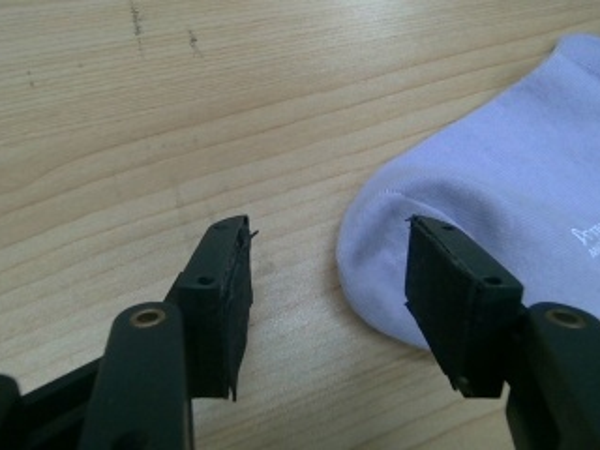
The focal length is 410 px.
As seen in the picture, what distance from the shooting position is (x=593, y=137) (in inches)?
6.07

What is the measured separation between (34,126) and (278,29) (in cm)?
10.2

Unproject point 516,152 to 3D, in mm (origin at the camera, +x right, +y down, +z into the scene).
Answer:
(79, -27, 151)

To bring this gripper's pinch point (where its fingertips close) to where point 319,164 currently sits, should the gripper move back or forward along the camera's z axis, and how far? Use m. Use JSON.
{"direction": "forward", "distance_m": 0.032}

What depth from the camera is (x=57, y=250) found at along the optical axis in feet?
0.408

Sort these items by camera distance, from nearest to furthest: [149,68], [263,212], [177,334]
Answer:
[177,334], [263,212], [149,68]

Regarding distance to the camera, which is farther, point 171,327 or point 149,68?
point 149,68

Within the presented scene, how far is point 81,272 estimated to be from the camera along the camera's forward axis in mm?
122

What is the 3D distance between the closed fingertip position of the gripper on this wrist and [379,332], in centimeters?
3.2

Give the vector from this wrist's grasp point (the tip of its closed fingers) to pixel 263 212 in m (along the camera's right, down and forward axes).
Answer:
(-0.018, -0.012, 0.022)

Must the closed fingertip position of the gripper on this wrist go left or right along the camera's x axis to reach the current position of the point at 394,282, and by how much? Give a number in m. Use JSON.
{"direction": "right", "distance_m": 0.020}

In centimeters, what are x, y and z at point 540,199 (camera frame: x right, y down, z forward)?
(8.3, -0.9, 14.3)

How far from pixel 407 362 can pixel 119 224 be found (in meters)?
0.099

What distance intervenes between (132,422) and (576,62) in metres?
0.200

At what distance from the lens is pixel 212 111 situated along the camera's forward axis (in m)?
0.151

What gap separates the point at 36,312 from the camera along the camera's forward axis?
11.6 cm

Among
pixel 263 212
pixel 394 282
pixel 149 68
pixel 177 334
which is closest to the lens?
pixel 177 334

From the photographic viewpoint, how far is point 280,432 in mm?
110

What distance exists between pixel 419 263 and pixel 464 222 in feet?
0.112

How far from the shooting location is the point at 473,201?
117 millimetres

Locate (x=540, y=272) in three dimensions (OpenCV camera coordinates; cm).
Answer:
(6.9, 1.4, 11.8)

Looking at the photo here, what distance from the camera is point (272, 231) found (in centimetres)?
13.3

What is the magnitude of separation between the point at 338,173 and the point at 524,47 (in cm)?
10.8

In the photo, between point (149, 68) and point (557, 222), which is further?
point (149, 68)

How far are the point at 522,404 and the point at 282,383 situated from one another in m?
0.065

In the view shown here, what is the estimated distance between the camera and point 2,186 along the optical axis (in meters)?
0.131
